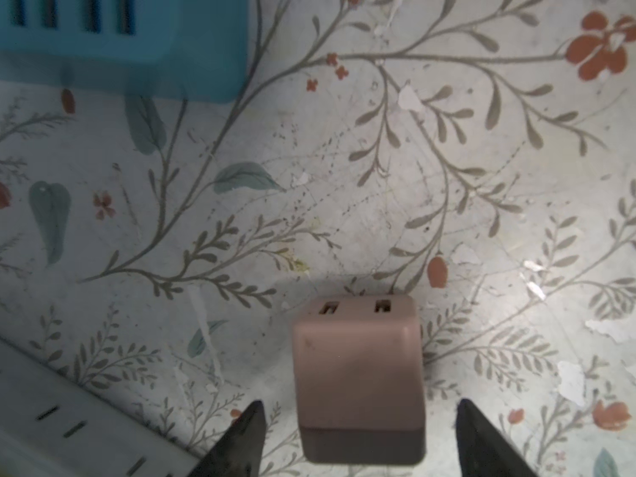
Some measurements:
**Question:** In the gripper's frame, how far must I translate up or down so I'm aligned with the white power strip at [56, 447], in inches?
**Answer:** Move the gripper 0.9 inches down.

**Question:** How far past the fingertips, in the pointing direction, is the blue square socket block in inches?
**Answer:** I'd say 1.0 inches.

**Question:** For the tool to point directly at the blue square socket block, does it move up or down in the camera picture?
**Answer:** Up, in the image.

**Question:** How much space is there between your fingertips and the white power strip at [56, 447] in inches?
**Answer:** Looks like 4.6 inches.

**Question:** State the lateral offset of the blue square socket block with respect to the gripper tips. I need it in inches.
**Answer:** 2.0 inches left, more or less.

